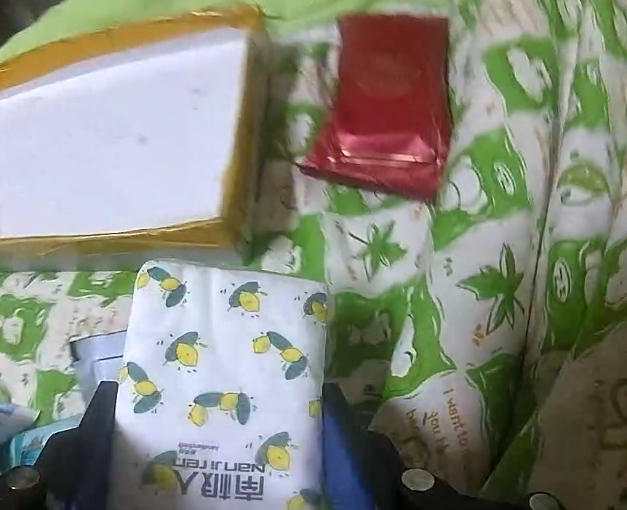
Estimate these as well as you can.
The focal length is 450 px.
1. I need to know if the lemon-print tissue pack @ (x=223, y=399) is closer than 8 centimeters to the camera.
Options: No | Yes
No
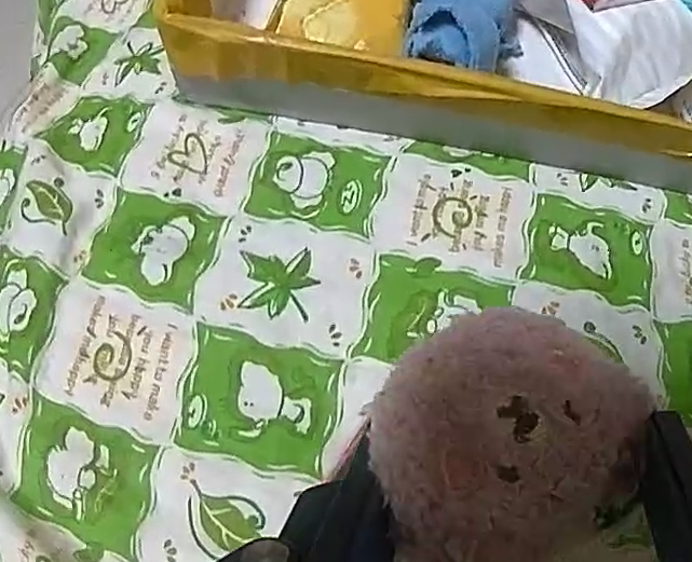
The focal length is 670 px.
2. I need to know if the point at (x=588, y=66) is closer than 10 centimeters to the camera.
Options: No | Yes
No
